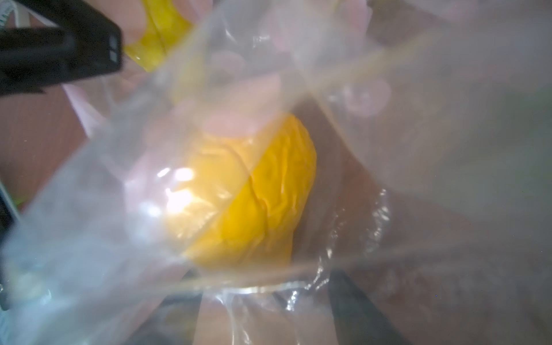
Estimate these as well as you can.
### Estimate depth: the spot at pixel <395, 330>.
0.058 m

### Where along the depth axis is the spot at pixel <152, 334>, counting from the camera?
0.059 m

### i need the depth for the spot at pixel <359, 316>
0.065 m

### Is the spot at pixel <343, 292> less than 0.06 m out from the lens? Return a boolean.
False

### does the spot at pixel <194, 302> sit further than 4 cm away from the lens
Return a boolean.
True

